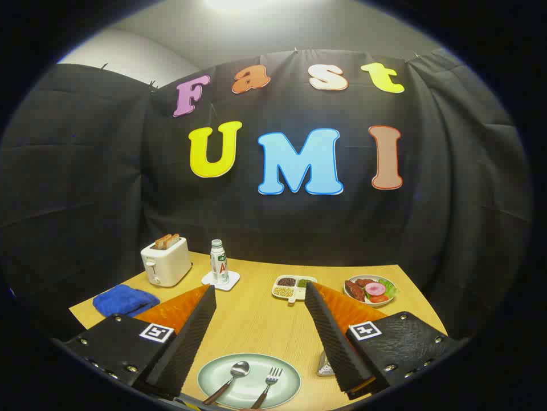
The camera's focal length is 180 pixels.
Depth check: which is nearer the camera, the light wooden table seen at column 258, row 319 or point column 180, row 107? the light wooden table seen at column 258, row 319
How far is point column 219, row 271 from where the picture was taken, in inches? 21.5 inches
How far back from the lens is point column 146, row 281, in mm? 511 millimetres
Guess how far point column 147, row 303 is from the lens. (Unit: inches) 13.0 inches
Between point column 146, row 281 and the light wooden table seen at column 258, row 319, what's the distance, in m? 0.457 metres
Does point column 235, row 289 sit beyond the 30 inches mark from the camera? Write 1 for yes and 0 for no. 0
